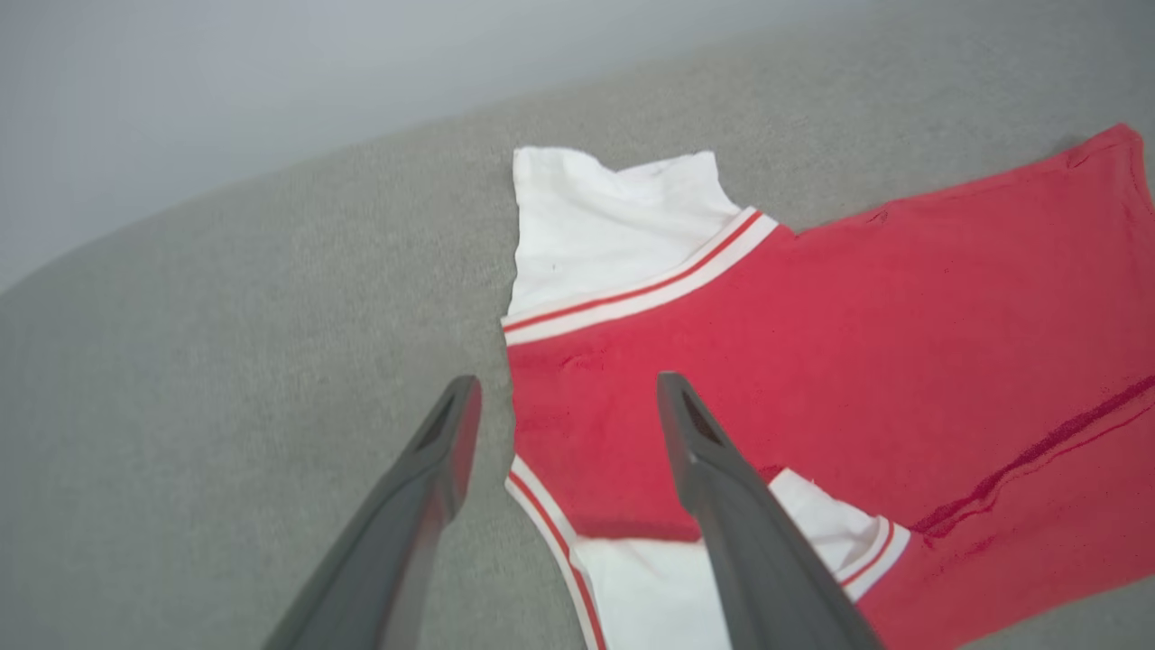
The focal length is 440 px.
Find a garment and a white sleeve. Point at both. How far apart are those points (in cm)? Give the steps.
Garment: at (908, 346), depth ≈ 23.6 cm
White sleeve: at (611, 224), depth ≈ 25.6 cm
Difference across the image ≈ 17.6 cm
Depth difference = 25.6 - 23.6 = 2.0 cm
Total distance = sqrt(difference across the image^2 + depth difference^2) = sqrt(17.6^2 + 2.0^2) = 17.7 cm
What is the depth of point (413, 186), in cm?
28.5
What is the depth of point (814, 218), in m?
0.263
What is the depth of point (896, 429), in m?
0.223
